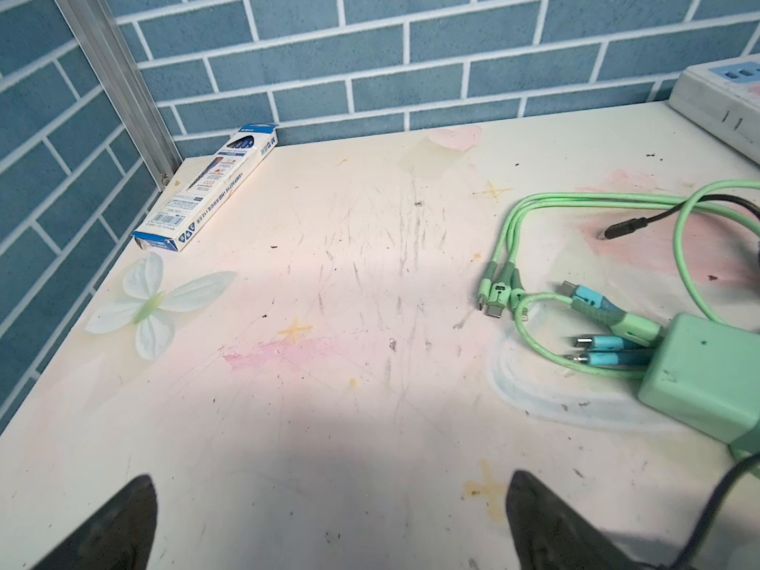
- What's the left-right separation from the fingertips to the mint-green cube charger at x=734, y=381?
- 16.9 centimetres to the right
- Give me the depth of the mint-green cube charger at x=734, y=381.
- 14.6 centimetres
